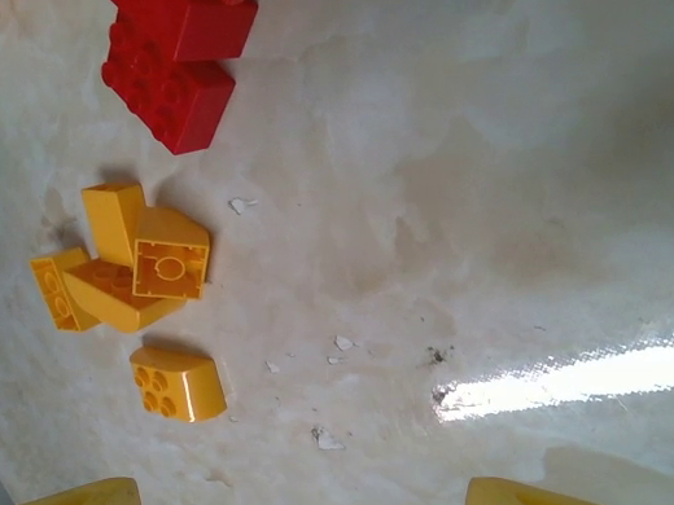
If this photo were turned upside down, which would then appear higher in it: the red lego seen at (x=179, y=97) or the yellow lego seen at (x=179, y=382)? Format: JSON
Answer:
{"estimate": "the yellow lego"}
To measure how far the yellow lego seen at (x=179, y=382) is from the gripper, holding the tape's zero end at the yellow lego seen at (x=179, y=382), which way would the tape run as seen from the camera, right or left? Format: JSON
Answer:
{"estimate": "right"}
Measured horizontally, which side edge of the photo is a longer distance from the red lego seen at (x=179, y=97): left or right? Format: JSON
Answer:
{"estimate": "right"}
